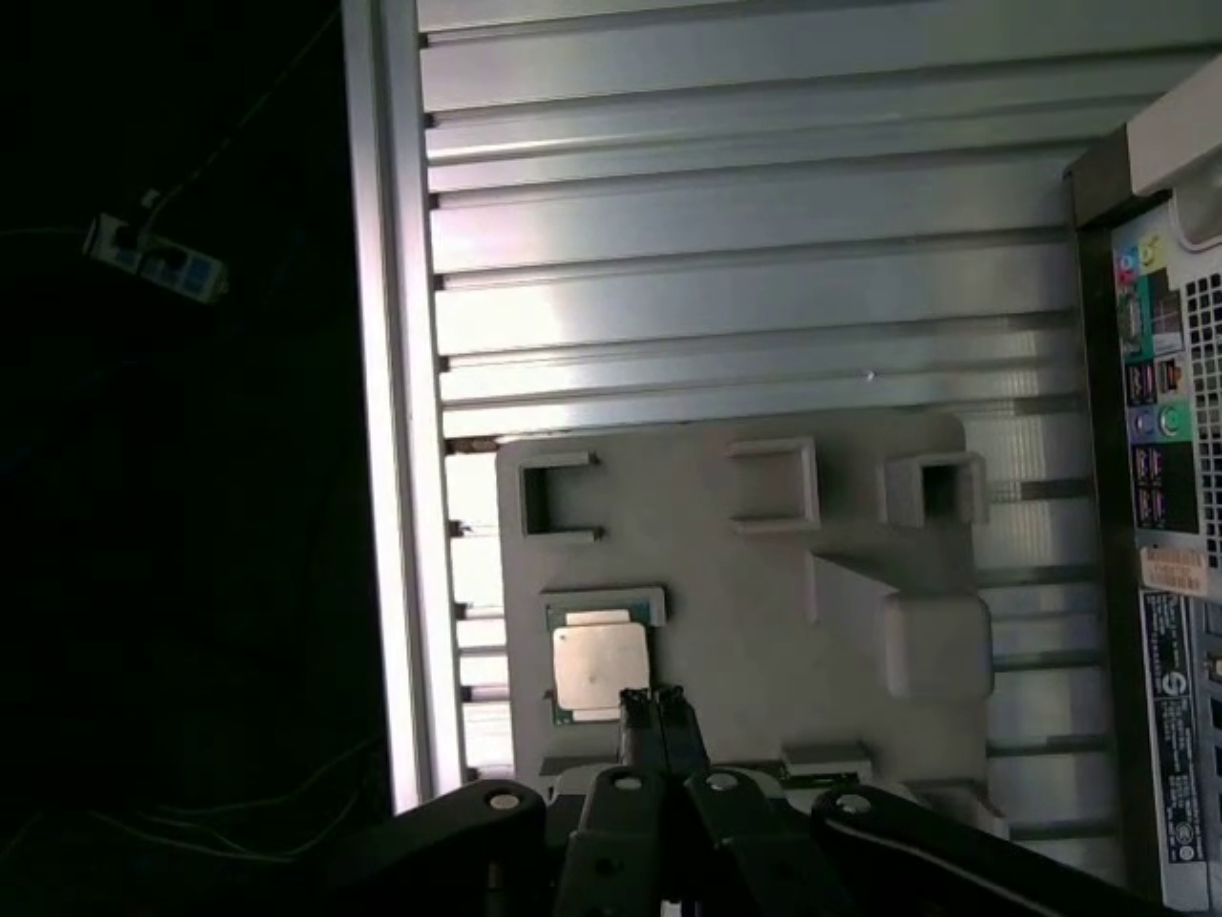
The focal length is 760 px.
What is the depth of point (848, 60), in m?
0.354
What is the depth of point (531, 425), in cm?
36.3
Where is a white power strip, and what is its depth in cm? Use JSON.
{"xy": [193, 276], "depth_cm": 120.7}
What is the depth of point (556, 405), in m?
0.363
